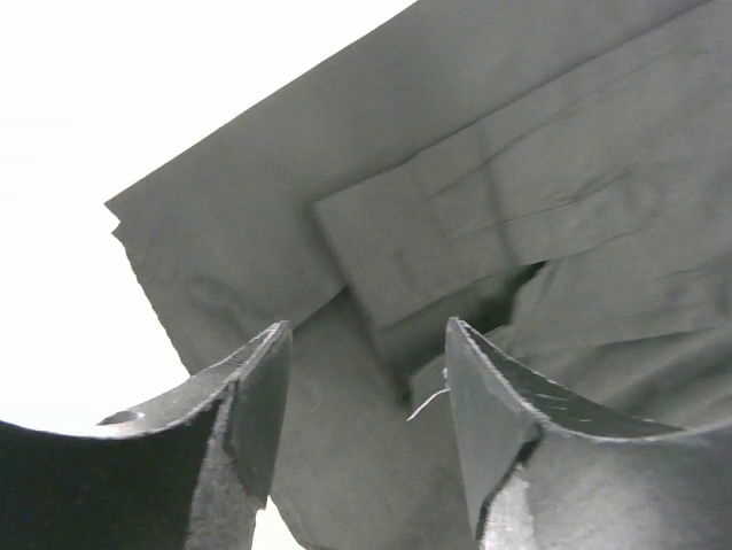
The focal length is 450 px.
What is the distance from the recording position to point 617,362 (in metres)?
0.234

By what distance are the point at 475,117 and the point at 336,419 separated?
172 millimetres

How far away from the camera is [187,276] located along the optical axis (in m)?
0.232

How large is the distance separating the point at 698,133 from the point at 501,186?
0.334ft

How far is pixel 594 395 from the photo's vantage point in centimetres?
23.6

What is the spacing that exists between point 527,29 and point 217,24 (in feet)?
0.508

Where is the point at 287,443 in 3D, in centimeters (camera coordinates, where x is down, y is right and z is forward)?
(9.1, -4.2, 24.2)

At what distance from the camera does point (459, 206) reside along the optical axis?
0.230 meters

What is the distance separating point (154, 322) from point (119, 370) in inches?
1.29

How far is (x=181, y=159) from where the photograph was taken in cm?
23.0

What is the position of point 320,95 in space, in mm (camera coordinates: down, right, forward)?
(-90, -23, 227)

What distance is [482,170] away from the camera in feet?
0.748

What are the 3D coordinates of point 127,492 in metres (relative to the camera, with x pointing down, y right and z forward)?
(0.026, -0.029, 0.054)

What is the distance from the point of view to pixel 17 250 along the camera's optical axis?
0.775 feet

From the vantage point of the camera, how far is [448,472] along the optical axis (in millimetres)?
244

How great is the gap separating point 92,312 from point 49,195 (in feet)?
0.211

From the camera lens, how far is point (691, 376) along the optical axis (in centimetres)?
23.1

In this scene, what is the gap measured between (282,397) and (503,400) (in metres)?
0.071
